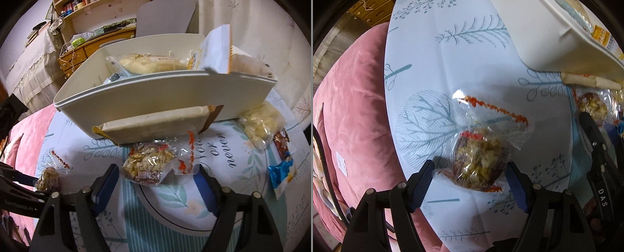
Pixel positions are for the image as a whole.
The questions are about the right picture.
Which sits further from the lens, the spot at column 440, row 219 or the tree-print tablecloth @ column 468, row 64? spot at column 440, row 219
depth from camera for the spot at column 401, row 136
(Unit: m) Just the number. 0.118
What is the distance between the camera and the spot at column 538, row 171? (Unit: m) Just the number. 0.116
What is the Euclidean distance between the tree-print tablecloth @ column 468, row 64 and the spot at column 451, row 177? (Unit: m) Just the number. 0.111
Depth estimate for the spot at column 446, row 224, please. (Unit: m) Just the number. 0.131
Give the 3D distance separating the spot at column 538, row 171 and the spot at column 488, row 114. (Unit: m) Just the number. 0.088
